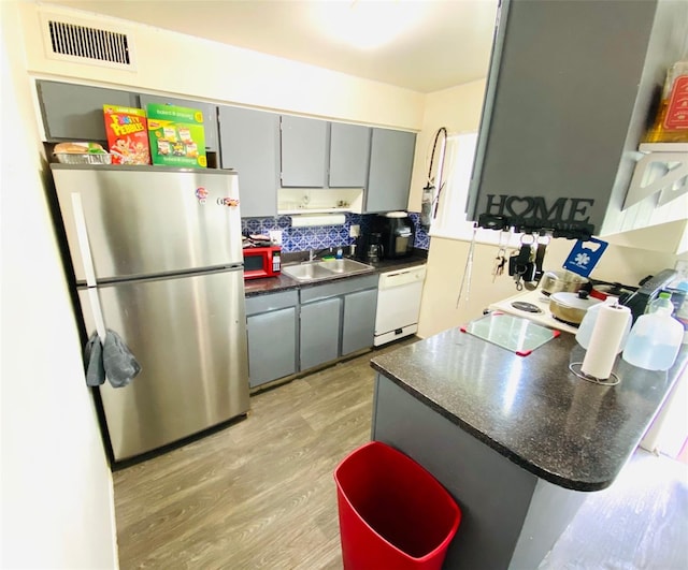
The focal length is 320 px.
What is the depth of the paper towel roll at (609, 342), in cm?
110.4
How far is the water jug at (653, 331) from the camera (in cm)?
122.3
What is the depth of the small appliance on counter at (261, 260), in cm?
242.8
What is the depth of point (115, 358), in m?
1.517
